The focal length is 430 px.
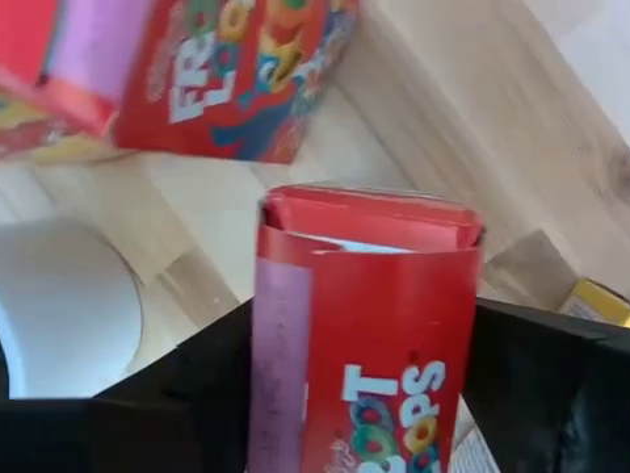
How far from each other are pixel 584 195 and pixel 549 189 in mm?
13

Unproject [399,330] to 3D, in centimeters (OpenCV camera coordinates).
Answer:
(1.4, 1.5, 6.8)

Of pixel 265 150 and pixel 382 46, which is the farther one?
pixel 382 46

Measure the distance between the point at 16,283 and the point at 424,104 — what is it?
0.180m

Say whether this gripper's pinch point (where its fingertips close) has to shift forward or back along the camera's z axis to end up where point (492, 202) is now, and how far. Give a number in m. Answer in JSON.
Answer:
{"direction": "forward", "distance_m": 0.069}

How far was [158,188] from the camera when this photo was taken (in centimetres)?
21.8

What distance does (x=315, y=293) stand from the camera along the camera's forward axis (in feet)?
0.224

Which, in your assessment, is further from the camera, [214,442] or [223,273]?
[223,273]

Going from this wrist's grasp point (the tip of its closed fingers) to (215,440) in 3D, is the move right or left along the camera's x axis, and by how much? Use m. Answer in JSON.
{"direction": "left", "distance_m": 0.026}

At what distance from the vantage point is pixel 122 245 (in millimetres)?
228

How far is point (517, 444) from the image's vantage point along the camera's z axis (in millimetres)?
72

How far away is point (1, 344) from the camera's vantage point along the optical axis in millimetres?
154

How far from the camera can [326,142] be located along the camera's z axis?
193 millimetres

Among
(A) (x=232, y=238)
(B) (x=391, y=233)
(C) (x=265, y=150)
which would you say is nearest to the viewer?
(B) (x=391, y=233)

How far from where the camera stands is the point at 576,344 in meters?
0.061

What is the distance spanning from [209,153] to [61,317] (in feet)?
0.388

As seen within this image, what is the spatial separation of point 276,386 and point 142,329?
0.184 meters

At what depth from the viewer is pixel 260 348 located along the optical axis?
0.245ft

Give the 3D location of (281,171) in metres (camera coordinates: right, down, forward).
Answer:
(-0.016, -0.030, 0.200)

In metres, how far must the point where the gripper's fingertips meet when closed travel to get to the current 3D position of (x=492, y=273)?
0.098

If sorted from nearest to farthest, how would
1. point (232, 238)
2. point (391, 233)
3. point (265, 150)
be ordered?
point (391, 233) < point (265, 150) < point (232, 238)

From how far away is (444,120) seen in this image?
0.587ft

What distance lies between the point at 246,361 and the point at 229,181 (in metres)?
0.140

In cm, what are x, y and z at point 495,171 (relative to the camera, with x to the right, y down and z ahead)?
(7.5, -2.7, 17.6)

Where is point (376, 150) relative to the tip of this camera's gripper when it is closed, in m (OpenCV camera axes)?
(0.017, -0.058, 0.078)

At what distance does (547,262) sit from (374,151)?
86mm

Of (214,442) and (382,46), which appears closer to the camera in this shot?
(214,442)
